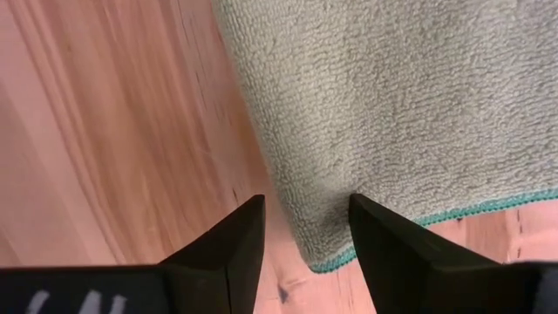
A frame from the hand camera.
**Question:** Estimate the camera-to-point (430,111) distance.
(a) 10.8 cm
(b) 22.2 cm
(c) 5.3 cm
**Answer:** a

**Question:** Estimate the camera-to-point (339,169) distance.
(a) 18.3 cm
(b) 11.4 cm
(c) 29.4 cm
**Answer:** b

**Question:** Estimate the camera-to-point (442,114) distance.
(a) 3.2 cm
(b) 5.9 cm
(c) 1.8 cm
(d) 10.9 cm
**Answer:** d

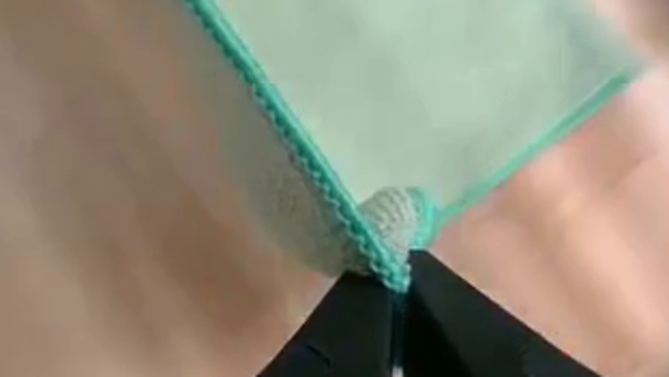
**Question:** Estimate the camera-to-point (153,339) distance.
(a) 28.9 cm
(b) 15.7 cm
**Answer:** a

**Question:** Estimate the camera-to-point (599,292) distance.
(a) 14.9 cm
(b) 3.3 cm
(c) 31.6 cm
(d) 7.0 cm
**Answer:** c

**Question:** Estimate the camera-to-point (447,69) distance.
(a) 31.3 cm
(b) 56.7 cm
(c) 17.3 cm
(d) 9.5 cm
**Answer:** a

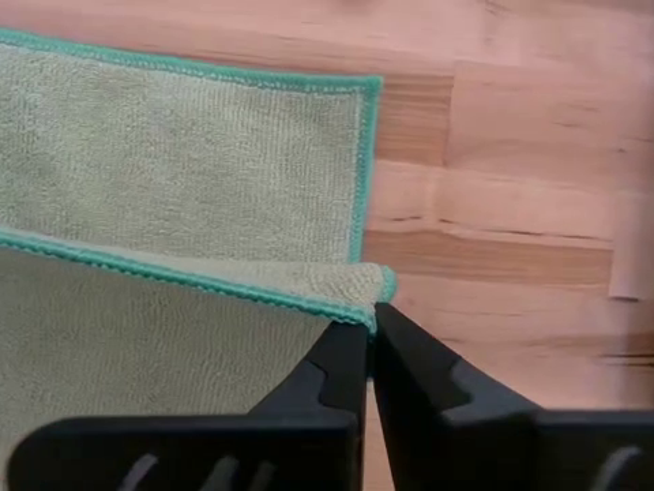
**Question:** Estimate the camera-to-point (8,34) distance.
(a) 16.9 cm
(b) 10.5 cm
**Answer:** a

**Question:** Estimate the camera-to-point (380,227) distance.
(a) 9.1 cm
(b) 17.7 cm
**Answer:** b

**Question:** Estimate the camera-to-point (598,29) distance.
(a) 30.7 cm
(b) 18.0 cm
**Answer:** b

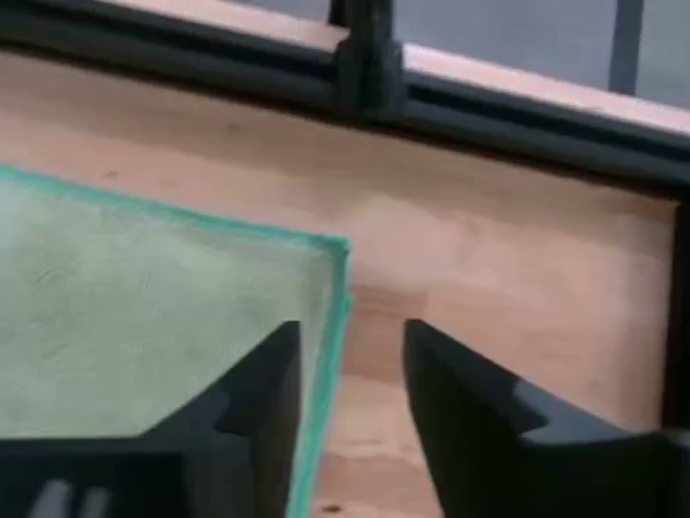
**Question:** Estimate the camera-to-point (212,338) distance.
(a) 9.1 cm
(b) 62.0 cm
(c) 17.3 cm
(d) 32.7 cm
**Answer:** c

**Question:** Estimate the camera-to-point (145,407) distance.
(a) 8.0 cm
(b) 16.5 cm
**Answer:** b

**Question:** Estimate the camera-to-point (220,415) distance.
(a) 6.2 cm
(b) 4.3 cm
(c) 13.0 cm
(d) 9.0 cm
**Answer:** a

